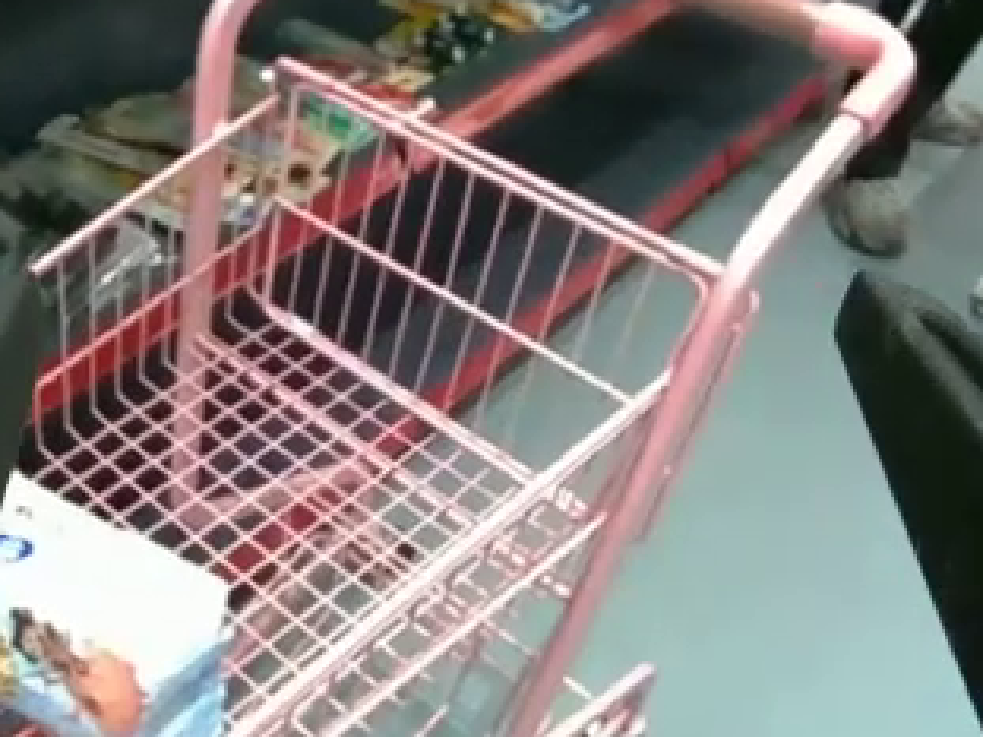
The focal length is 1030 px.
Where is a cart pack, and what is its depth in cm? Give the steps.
Location: (93, 631)
Endpoints: (53, 732), (148, 542)
Size in pixels = sqrt((148 - 53)^2 + (732 - 542)^2) = 212 px
Real size: about 11.4 cm
Depth = focal length * real size / size in pixels = 1030 * 11.4 / 212 = 55.4 cm
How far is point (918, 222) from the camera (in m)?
1.888
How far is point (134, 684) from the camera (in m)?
0.506
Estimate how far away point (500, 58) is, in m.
1.277
